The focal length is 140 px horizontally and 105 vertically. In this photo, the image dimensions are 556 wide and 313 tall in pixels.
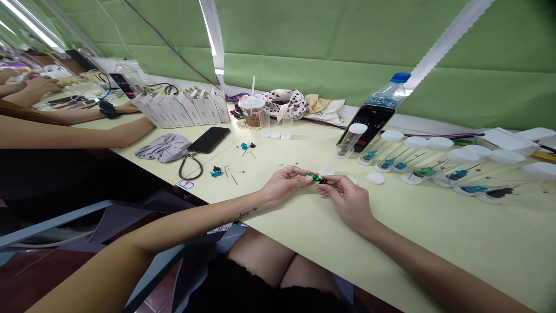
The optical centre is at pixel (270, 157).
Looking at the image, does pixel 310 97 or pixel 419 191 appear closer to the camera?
pixel 419 191

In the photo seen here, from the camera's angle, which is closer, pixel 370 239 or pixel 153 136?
pixel 370 239

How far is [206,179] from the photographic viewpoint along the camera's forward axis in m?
0.358

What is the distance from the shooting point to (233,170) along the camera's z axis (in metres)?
0.377

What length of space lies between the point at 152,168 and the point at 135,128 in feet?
0.815

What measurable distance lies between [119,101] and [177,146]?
2.507 ft

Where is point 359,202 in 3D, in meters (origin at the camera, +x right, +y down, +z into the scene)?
(0.147, 0.099, 0.228)

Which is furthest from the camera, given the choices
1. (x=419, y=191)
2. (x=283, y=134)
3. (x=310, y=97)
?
(x=310, y=97)

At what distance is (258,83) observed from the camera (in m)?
0.597

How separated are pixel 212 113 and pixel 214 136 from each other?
0.143 m

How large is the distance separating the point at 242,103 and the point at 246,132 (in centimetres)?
12.6

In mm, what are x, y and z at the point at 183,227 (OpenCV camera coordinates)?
(-149, 158, 236)

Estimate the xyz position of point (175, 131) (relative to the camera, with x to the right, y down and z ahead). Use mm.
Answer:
(-369, -134, 538)

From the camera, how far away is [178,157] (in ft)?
1.350

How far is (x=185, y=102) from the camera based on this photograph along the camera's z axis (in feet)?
1.531

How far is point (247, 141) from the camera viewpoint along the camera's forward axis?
1.525 ft

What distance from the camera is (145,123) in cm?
51.8

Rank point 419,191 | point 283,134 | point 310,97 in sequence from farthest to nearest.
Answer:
point 310,97, point 283,134, point 419,191

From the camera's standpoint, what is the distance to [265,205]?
272 millimetres

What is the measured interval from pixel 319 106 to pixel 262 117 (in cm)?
21.3

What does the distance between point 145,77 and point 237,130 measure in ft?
3.349

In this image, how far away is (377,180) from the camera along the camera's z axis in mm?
331
